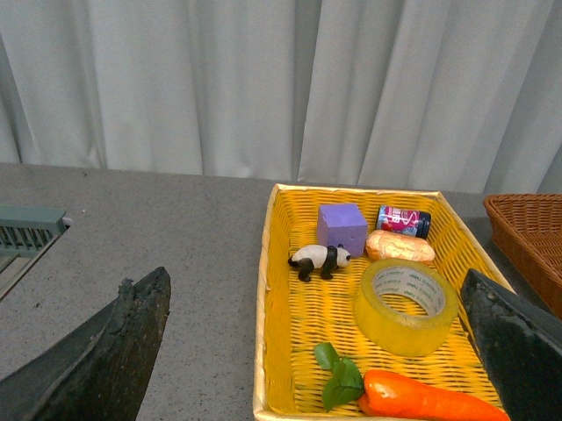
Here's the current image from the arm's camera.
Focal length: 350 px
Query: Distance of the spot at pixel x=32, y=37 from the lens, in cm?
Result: I'd say 60.1 centimetres.
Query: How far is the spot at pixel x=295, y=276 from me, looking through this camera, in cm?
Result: That's 49.1 centimetres.
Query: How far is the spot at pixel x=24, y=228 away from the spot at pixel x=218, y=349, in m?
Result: 0.431 metres
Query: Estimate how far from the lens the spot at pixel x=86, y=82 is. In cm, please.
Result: Approximately 65.8 centimetres.
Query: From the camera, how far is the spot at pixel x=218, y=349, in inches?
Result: Estimated at 15.6 inches.
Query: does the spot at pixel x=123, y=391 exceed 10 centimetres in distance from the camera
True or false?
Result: False
